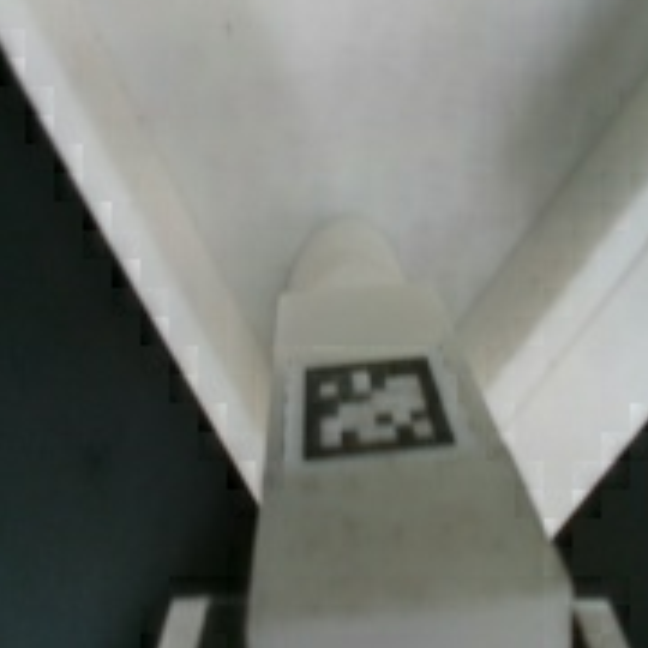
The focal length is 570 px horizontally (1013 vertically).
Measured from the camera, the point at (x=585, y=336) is 12.3 centimeters away.
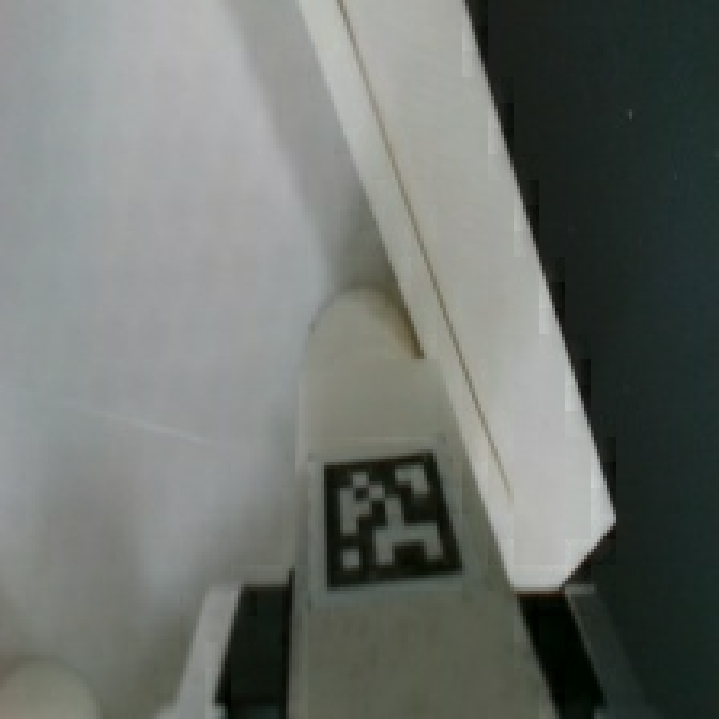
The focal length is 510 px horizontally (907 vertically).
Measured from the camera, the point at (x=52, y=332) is 13.4 centimeters away.
